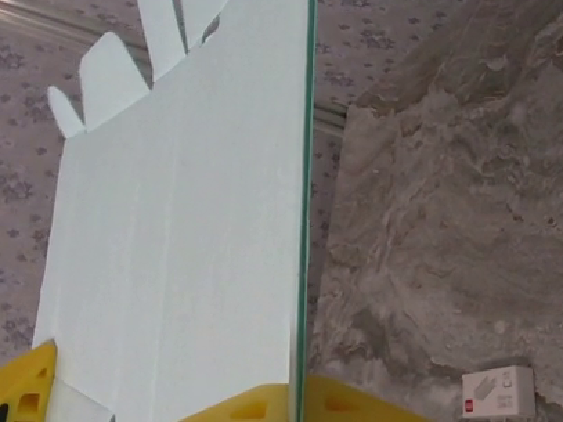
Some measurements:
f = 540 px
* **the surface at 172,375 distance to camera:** 0.169 meters
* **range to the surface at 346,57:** 0.729 meters
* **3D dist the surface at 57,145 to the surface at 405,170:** 0.454 meters
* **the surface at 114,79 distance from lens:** 0.266 meters
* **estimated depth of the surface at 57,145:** 0.718 meters
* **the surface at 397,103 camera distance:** 0.656 meters
